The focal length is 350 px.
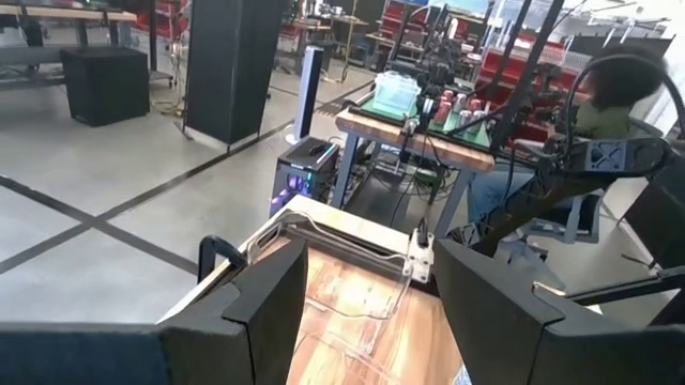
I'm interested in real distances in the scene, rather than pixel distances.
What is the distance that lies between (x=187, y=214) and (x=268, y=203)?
532 mm

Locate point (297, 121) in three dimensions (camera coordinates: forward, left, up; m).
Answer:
(3.401, 0.467, 0.726)

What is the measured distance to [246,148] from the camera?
321.7 cm

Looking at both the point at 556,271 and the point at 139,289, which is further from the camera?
the point at 556,271

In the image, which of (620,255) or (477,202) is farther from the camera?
(620,255)

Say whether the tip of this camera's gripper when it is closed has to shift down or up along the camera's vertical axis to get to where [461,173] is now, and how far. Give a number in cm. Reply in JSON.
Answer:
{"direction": "up", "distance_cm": 12.3}

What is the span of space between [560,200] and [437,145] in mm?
1170

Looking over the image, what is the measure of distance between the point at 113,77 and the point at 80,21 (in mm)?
621

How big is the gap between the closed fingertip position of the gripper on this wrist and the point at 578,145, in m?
0.430

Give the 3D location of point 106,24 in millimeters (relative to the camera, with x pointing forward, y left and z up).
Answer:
(3125, 2171, 1563)

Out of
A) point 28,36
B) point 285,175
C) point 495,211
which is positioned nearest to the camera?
point 495,211

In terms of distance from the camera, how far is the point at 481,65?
312.2cm

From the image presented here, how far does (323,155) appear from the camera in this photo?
2.012m

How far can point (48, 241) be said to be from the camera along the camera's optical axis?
1.737 meters

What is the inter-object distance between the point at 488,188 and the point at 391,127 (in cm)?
65.1

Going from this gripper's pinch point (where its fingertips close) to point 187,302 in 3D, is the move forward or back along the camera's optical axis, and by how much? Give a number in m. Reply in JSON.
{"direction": "forward", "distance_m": 0.433}

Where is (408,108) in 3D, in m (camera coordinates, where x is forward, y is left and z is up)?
(1.943, -0.357, 0.487)

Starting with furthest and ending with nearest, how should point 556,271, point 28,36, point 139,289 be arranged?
point 28,36
point 556,271
point 139,289

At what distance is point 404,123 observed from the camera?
1775 millimetres

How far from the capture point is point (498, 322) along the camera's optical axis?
0.071 metres

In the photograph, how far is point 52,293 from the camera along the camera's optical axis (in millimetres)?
1490

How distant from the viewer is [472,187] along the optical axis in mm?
1996

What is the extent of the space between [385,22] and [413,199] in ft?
10.734

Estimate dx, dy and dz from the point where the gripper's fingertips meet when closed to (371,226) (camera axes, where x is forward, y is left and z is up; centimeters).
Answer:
(75.2, -5.7, -5.7)

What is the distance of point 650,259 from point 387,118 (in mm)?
2629

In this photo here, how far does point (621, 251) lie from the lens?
2832 millimetres

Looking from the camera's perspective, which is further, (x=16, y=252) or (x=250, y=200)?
(x=250, y=200)
